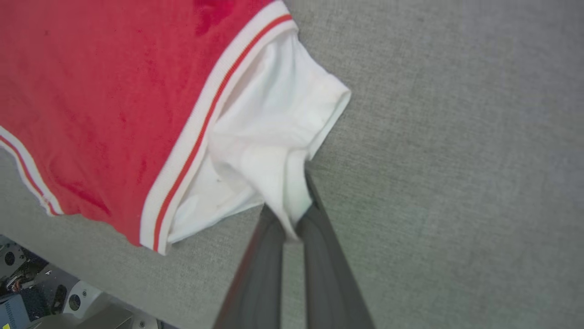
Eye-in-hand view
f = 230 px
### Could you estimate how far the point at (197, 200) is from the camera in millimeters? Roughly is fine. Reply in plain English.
127 mm or so.

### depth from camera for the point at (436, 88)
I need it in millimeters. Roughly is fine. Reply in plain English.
I'd estimate 121 mm.

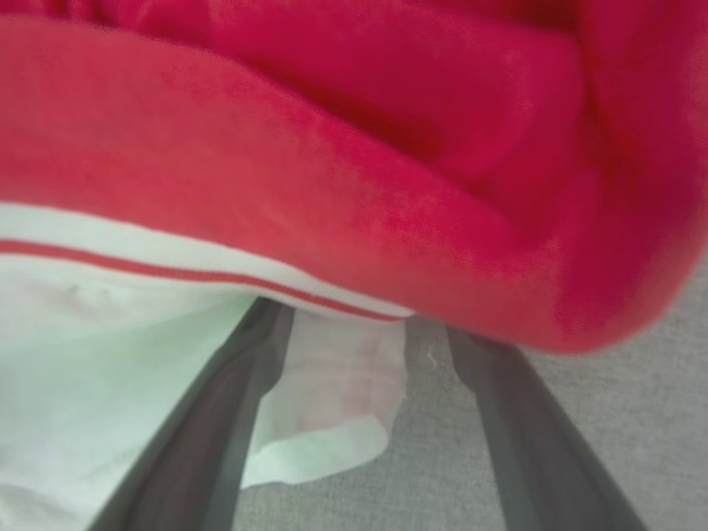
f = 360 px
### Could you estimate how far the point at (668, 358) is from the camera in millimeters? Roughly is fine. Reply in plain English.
95 mm or so.

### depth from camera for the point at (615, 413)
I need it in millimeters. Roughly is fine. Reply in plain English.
I'd estimate 101 mm.

